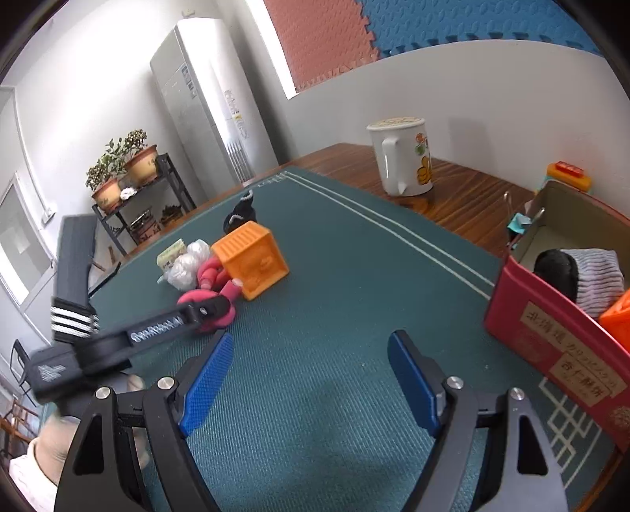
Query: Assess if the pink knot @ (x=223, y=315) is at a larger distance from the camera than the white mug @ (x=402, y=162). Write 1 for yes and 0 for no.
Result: 0
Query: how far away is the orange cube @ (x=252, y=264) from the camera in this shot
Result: 22.2 centimetres
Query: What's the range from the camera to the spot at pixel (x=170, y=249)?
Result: 32.1 centimetres
